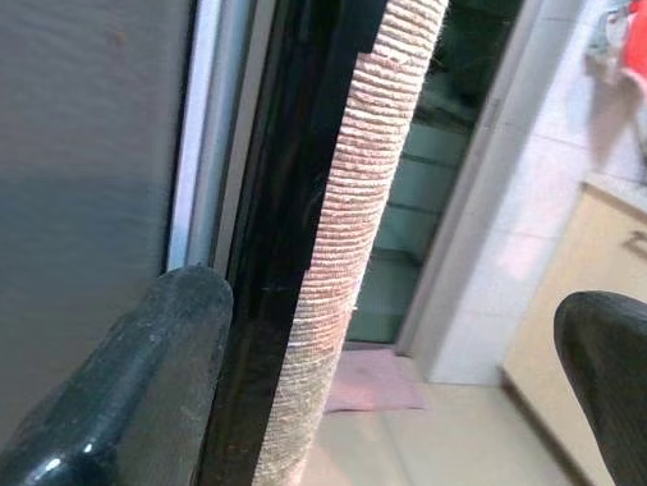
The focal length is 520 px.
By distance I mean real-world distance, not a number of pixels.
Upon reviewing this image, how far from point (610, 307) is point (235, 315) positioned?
2.74 inches

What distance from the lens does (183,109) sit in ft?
0.311

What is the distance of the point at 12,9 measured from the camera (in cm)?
8.3

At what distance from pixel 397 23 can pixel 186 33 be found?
1.41 inches

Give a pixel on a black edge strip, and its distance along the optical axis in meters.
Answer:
(281,271), 0.104 meters

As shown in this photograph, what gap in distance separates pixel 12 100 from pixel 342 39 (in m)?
0.055

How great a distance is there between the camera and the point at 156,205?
0.342 ft

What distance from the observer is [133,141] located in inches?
3.81

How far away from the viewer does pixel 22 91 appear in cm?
8.8

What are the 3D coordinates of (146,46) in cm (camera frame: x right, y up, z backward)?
(-3.0, 3.3, -9.0)

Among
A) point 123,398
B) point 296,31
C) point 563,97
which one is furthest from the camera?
point 563,97

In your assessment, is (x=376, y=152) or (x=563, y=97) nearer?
(x=376, y=152)

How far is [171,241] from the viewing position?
107 mm

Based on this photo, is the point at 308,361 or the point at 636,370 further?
the point at 308,361

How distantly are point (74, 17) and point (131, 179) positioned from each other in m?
0.030

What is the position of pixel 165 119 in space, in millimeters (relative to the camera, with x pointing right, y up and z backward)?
(-28, 22, -96)

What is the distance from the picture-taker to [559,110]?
43.93 inches

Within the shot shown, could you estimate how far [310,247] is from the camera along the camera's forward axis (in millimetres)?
103
